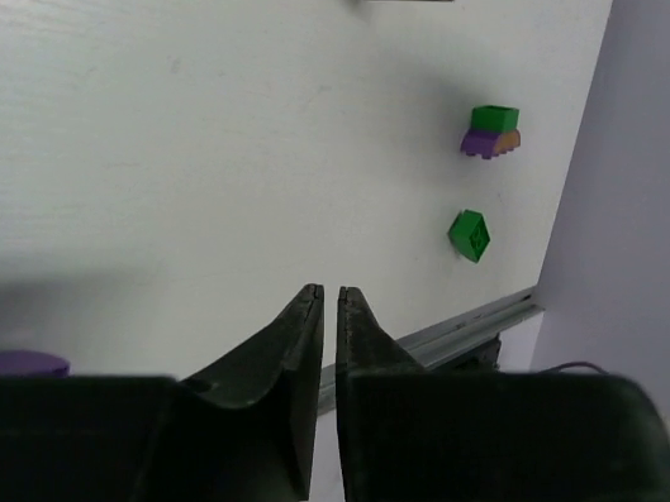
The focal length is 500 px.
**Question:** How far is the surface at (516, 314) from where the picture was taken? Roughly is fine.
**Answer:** The z-distance from the camera to the surface at (516, 314) is 75 centimeters.

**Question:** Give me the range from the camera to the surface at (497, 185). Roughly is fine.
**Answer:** The camera is separated from the surface at (497, 185) by 55 centimeters.

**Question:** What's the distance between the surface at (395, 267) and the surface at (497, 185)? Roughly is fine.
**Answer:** The surface at (395, 267) and the surface at (497, 185) are 19 centimeters apart.

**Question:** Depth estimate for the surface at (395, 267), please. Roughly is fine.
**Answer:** The camera sees the surface at (395, 267) at a depth of 44 centimeters.

